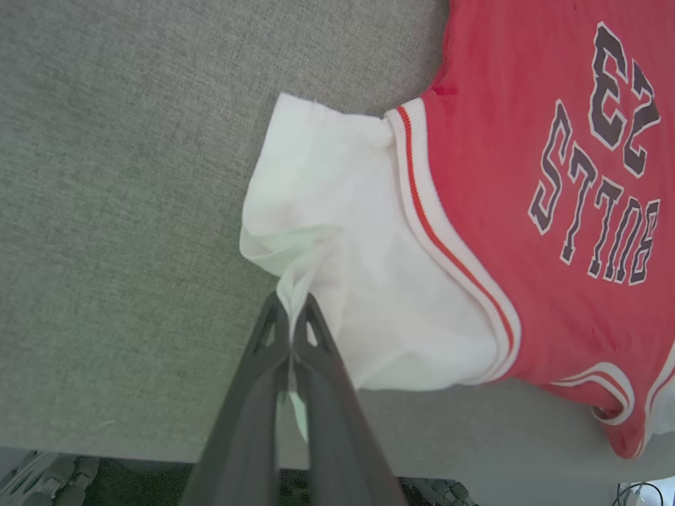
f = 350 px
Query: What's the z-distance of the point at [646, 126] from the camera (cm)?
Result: 24.9 cm
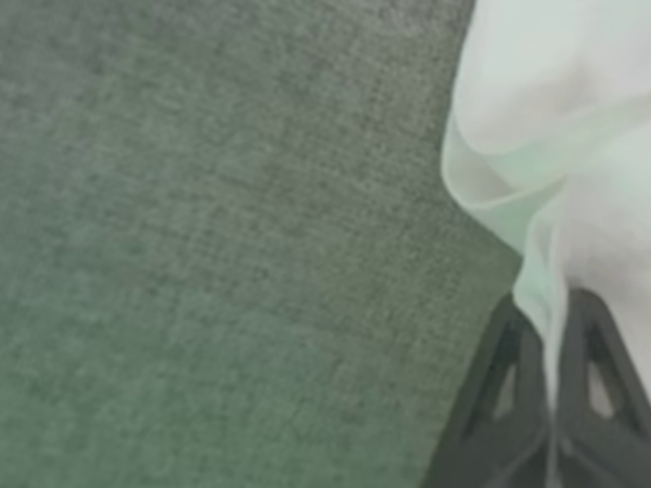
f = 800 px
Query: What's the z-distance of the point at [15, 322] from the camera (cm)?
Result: 10.9 cm
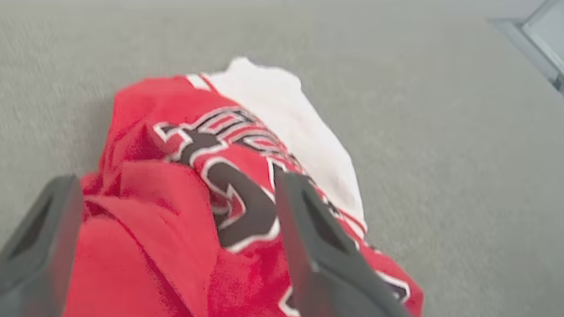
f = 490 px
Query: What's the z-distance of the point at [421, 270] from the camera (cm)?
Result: 35.2 cm
